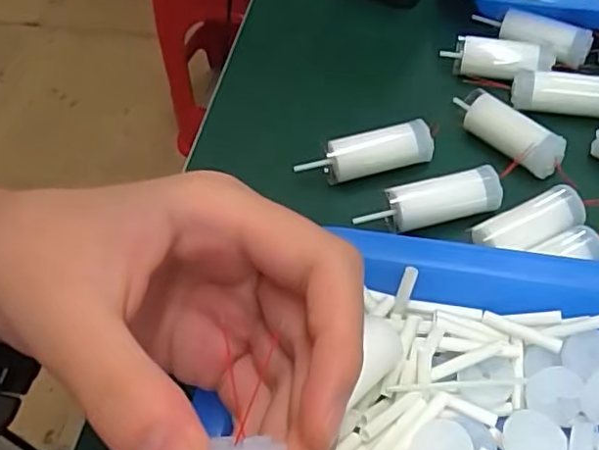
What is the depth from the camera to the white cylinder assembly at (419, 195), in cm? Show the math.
Edge pixels: (351, 221), (502, 186)
Real size parallel to the image plane ≈ 6.9 cm
Size in pixels = √((502 - 351)² + (221 - 186)²) = 155 px
Focal length ≈ 600 px
Distance = focal length × real size / size in pixels = 600 × 6.9 / 155 = 26.7 cm
